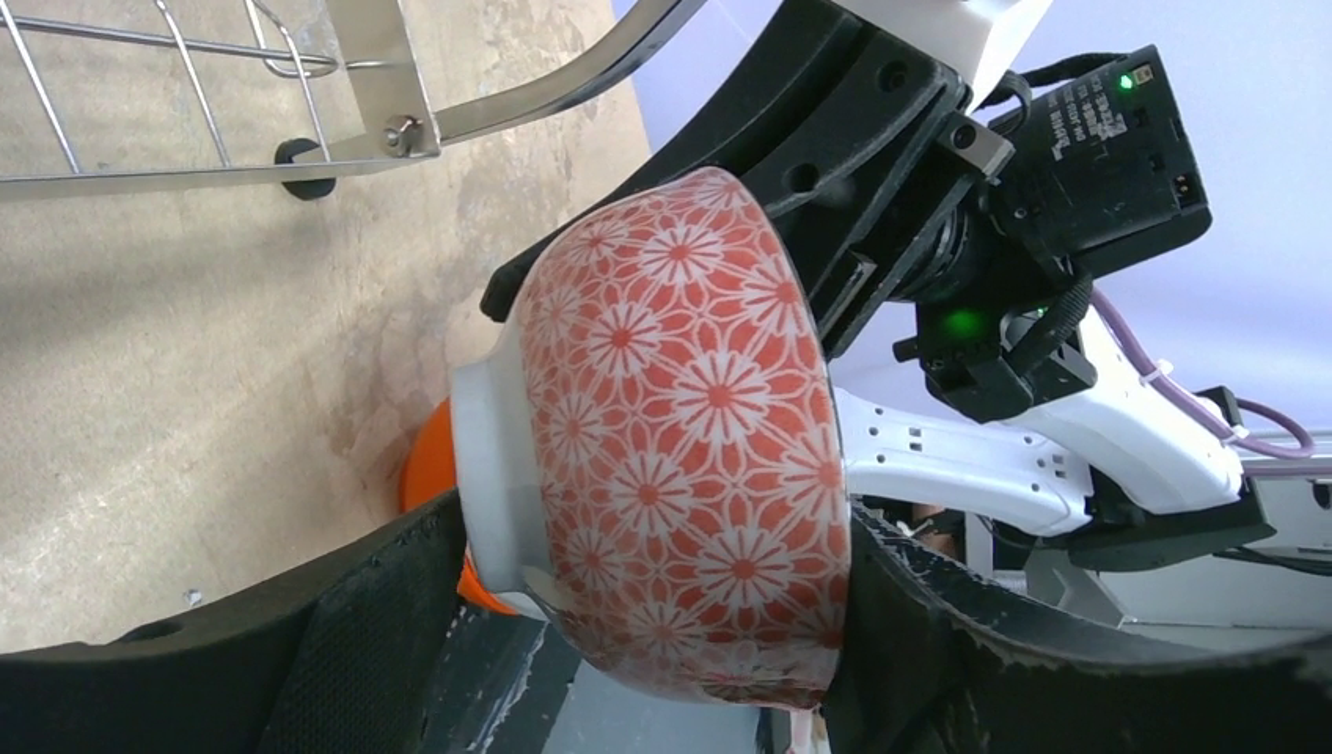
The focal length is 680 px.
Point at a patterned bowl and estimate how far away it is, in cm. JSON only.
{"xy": [654, 479], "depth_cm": 9.6}
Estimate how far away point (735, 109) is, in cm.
17.7
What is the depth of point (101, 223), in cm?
20.3
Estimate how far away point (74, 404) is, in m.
0.193
